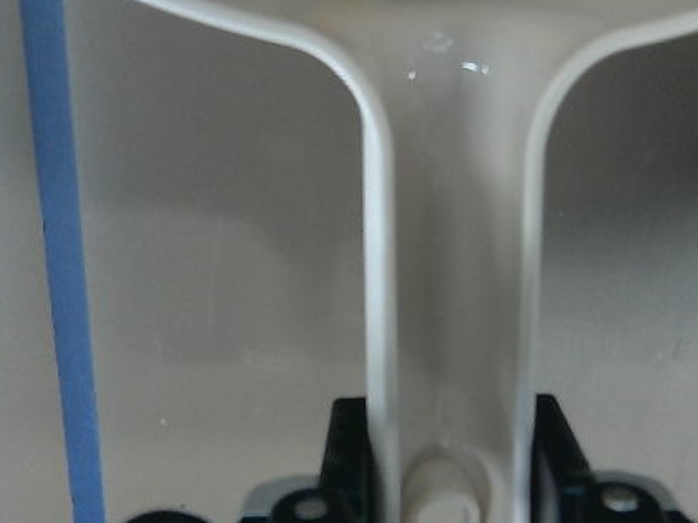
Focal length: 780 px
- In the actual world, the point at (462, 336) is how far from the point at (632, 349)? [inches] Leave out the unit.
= 4.0
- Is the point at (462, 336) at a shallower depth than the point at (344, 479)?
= no
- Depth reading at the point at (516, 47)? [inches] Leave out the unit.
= 5.8
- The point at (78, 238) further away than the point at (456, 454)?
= yes
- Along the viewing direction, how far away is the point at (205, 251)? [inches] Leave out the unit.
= 8.4
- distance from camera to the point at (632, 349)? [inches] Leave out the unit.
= 9.1
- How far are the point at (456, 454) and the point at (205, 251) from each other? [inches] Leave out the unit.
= 3.7
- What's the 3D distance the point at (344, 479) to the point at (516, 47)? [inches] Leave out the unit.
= 3.4
